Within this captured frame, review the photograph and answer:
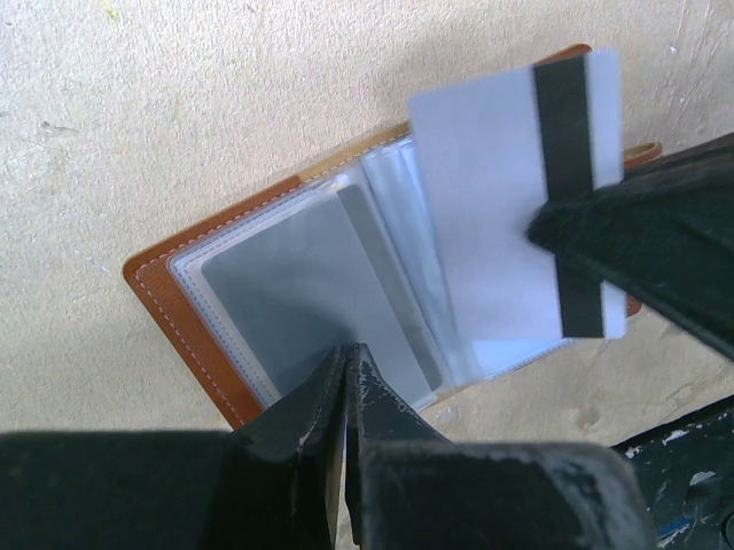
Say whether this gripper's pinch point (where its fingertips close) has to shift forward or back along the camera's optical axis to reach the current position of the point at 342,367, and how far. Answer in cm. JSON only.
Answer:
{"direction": "back", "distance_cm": 2.9}

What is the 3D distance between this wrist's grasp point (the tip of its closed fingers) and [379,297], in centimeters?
2.1

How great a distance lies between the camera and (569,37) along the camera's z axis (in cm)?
15.3

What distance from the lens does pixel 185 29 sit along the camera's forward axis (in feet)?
0.393

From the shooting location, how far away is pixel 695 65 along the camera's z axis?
0.172 metres

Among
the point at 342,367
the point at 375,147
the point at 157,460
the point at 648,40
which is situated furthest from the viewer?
the point at 648,40

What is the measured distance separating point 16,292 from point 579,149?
16.0 centimetres

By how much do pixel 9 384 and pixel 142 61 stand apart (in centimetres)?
10.2

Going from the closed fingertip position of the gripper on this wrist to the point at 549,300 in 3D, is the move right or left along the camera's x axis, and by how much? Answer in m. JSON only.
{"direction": "right", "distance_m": 0.064}

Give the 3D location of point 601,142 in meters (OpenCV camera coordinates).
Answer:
(0.058, -0.035, 0.113)

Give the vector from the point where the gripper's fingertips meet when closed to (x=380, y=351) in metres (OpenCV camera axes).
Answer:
(0.011, 0.000, 0.007)

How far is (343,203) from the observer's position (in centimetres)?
13.7

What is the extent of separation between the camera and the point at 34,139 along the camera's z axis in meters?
0.117

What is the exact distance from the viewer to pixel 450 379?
0.551 feet

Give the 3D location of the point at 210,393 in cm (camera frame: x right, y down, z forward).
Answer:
(-5.3, 3.7, 14.5)

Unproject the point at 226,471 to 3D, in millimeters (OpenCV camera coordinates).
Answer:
(-11, 14, 32)

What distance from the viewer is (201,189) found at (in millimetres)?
132

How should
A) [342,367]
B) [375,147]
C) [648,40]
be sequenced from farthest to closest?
[648,40]
[375,147]
[342,367]

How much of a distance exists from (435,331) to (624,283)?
6.3cm

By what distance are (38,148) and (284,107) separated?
0.067m

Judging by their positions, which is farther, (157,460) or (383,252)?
(383,252)

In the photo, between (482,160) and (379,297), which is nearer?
(482,160)

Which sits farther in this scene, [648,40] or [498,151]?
[648,40]

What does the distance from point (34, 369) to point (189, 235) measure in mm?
61

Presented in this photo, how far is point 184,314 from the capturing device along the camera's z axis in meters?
0.134

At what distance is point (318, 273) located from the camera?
0.140 metres

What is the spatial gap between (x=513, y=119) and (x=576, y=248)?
0.128 ft
